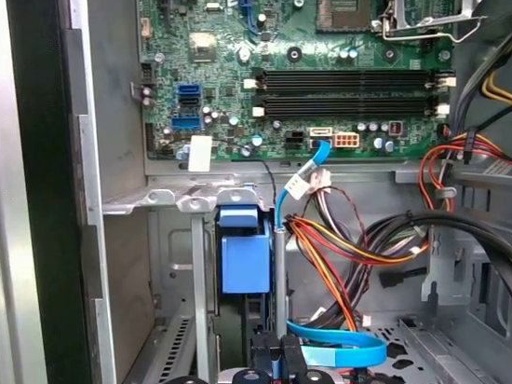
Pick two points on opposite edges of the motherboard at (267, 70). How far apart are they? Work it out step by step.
True span ≈ 23.8 cm
Opposite edges: (141, 70), (450, 70)
Apparent span = 450 − 141 = 309 px
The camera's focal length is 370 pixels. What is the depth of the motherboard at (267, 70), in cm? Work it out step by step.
Distance = focal length × true span ÷ apparent span = 370 × 23.8 ÷ 309 = 28.5 cm
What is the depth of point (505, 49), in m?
0.28
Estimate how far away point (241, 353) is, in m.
0.18
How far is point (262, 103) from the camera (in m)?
0.28
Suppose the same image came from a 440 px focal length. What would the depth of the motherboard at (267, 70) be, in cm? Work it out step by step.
Distance = focal length × true span ÷ apparent span = 440 × 23.8 ÷ 309 = 33.9 cm
